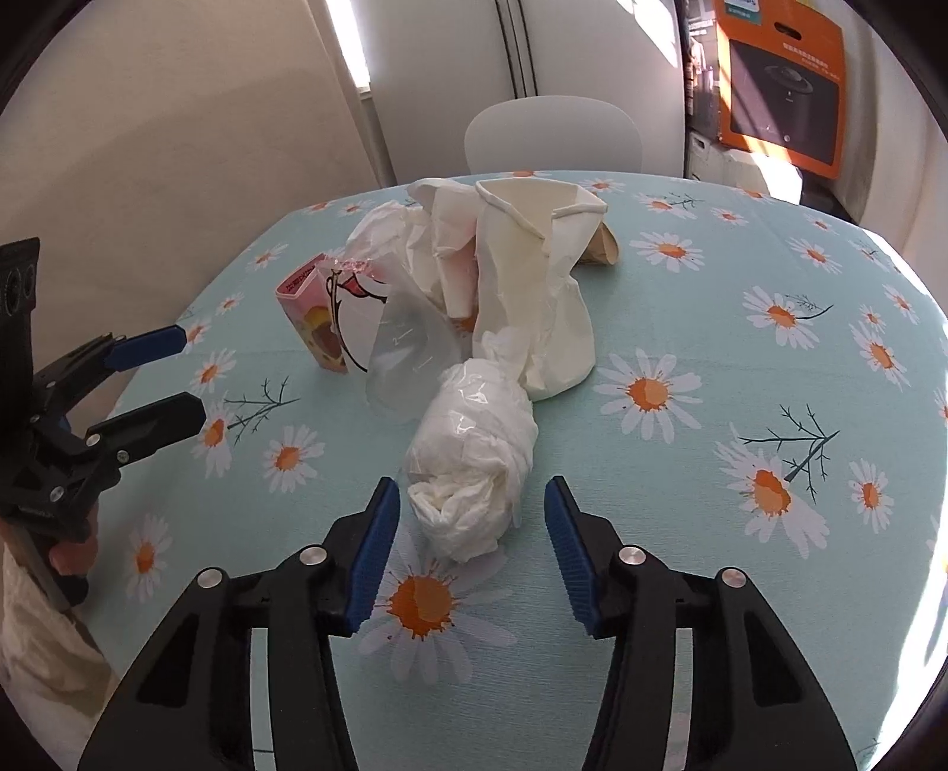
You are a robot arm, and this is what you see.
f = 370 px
Between the pink carton @ (308, 320) and the crumpled tissue wad @ (474, 468), the distance is 12 centimeters.
The crumpled tissue wad @ (474, 468) has a width of 4 centimeters.
